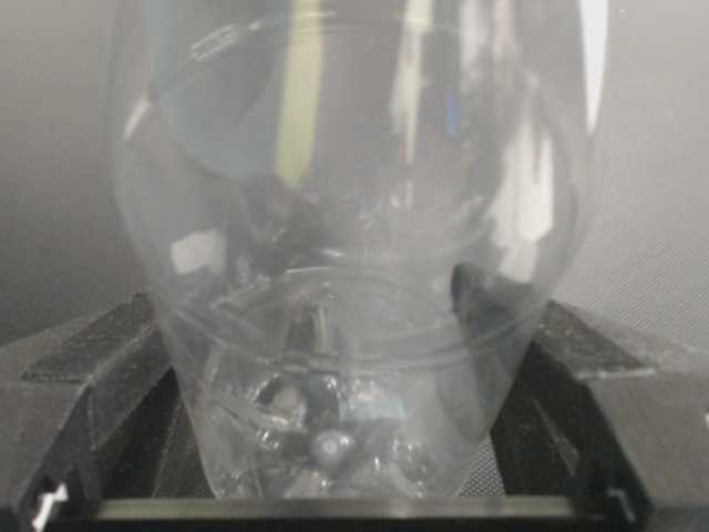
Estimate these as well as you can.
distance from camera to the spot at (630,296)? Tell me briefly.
Depth: 161 mm.
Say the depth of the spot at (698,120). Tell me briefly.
Depth: 175 mm.
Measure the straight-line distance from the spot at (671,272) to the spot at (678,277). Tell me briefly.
Approximately 2 mm.
